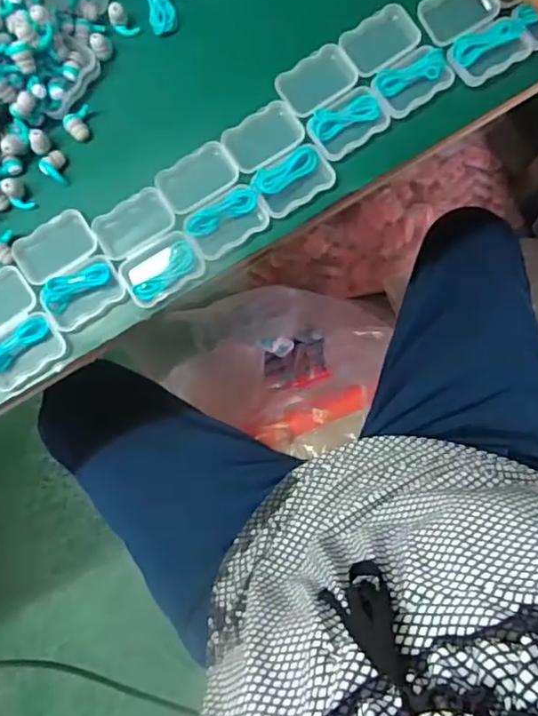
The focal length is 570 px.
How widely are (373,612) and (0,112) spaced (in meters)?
0.40

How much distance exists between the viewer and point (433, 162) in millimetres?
1027

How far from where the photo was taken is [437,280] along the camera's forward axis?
59.7 centimetres

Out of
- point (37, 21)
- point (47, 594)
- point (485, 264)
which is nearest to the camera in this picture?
point (37, 21)

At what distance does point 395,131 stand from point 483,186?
2.452 ft

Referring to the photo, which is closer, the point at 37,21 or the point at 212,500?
the point at 37,21

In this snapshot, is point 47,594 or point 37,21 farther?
point 47,594

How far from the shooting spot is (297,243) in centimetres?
103.1

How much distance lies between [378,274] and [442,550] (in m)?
0.77

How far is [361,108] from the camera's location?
1.319ft

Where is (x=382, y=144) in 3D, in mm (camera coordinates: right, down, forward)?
(85, -158, 410)

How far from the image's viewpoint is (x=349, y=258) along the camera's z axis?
40.41 inches

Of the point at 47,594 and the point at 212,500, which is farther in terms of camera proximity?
the point at 47,594

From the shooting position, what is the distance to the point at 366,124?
403mm

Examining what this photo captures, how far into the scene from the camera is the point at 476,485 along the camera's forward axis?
409mm

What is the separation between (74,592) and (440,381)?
89.0 cm

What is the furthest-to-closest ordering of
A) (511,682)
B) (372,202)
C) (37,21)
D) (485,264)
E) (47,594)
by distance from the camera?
(47,594) > (372,202) > (485,264) > (37,21) > (511,682)

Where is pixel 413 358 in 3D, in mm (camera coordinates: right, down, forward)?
(152, -1, 584)

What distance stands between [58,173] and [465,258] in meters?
0.41

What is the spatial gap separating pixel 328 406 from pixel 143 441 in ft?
0.68

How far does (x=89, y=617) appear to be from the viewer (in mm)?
1119

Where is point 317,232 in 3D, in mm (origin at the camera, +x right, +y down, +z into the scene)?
(91, -230, 1015)

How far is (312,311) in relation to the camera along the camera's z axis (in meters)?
0.97
